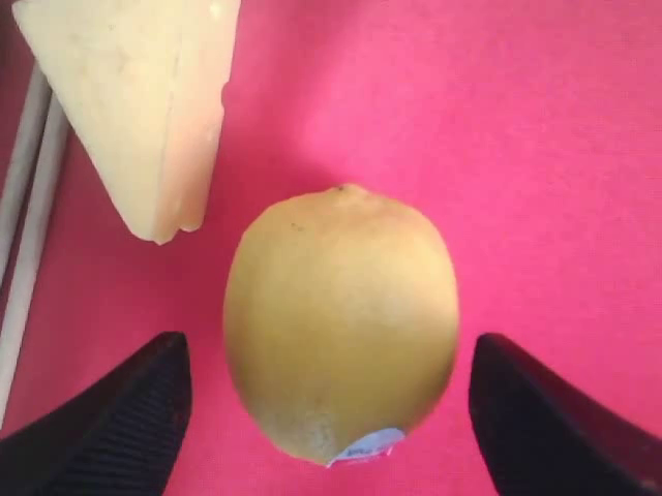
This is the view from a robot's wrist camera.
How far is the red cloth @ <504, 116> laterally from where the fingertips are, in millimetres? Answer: right by 48 mm
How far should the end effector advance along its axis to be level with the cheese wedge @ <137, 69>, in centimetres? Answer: 3.0 cm
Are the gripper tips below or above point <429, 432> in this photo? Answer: above
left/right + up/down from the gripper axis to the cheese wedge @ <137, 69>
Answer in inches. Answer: left by 1.8 in, up by 2.5 in
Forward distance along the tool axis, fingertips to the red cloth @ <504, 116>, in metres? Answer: 0.037 m
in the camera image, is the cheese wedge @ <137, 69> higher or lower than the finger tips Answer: higher
